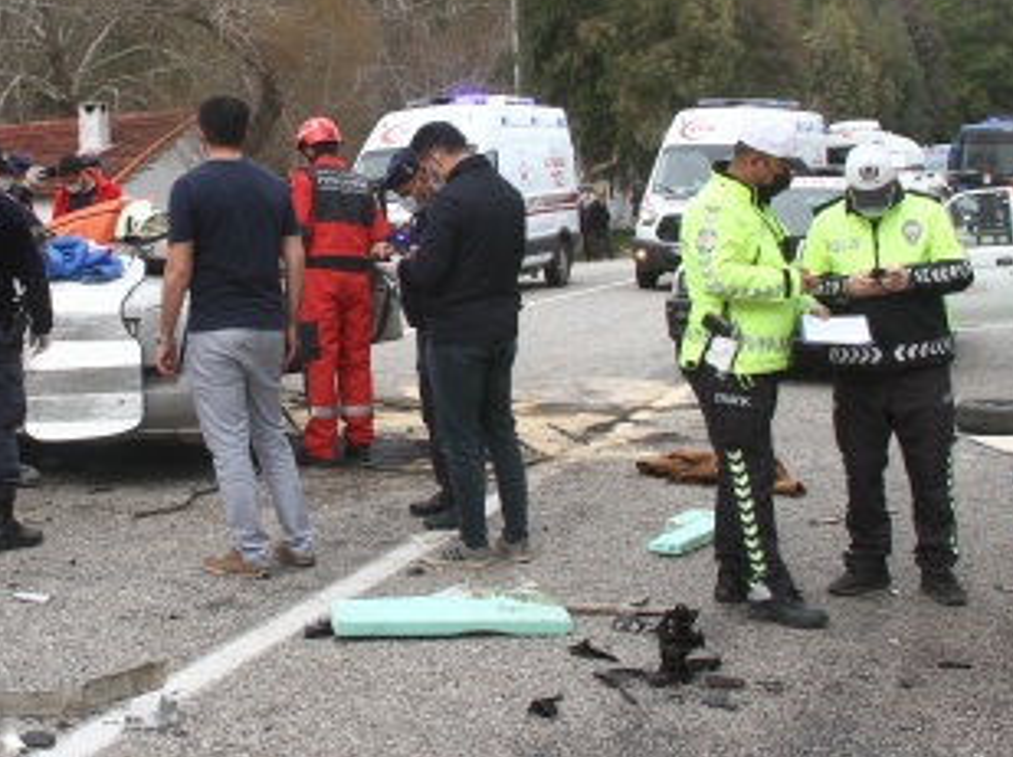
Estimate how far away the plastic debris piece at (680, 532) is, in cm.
724.2
